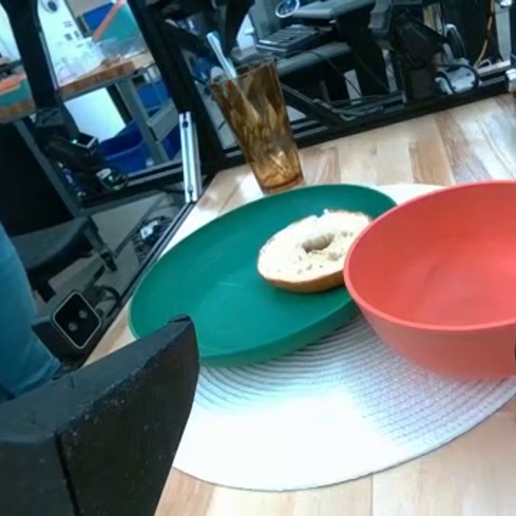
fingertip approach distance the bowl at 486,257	21.6 cm
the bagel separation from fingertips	30.3 cm
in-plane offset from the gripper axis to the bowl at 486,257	11.1 cm right, then 5.8 cm down
